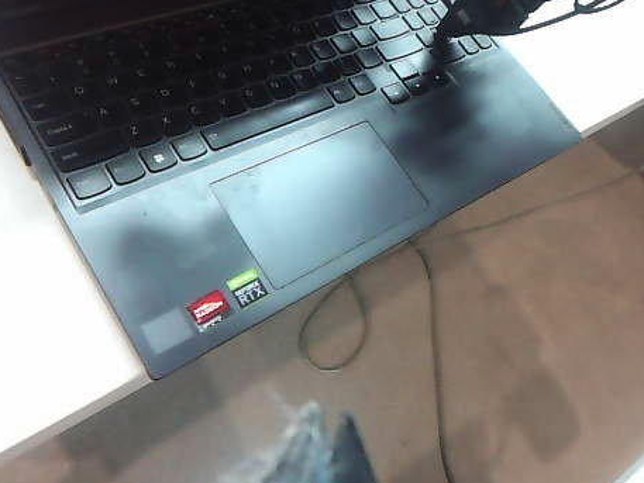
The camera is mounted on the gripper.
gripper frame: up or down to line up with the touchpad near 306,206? The gripper should go down.
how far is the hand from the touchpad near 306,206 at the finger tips 299 mm from the fingertips.
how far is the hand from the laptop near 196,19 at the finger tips 391 mm from the fingertips.
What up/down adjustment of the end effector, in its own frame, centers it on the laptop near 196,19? Move the gripper 37 mm down.
